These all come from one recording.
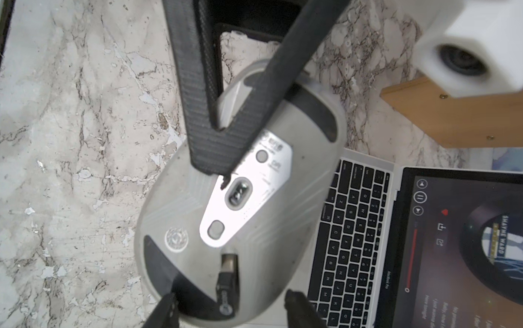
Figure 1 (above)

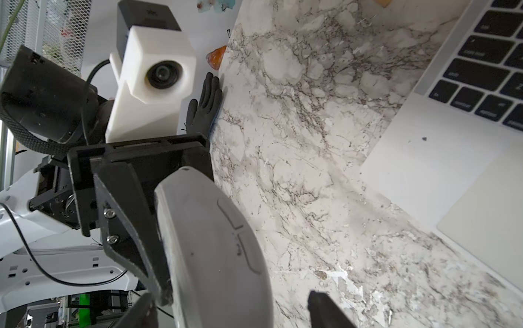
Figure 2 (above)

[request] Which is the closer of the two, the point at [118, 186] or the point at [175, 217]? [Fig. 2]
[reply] Looks like the point at [175, 217].
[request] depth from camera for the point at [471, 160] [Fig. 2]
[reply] Roughly 23.1 cm.
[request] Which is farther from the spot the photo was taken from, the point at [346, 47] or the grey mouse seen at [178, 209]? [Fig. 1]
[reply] My answer is the point at [346, 47].
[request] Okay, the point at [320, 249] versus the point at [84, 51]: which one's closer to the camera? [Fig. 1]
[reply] The point at [84, 51] is closer.
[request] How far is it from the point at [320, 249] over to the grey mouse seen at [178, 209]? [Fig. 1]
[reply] It comes to 27.9 cm.
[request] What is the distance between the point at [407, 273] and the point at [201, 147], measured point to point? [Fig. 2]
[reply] That's roughly 22.5 cm.
